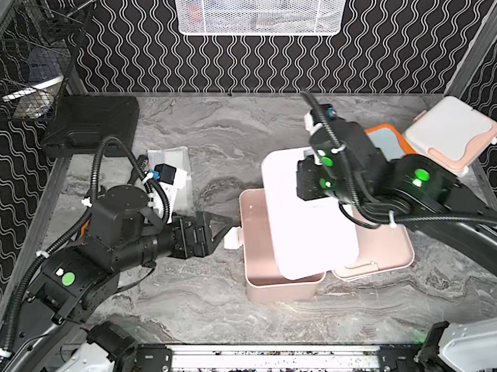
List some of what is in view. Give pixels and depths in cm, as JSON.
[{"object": "black plastic tool case", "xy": [110, 123], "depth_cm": 109.3}]
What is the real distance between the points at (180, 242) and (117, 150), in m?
0.531
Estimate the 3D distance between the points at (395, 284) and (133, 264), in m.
0.602
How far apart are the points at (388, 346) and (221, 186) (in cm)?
51.6
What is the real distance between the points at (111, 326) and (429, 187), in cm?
58.3
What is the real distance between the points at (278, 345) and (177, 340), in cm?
20.6
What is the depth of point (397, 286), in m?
0.866
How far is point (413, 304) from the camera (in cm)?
84.3
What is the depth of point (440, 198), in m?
0.448
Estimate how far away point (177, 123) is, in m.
1.150
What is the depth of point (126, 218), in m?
0.504
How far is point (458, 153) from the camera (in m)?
0.897
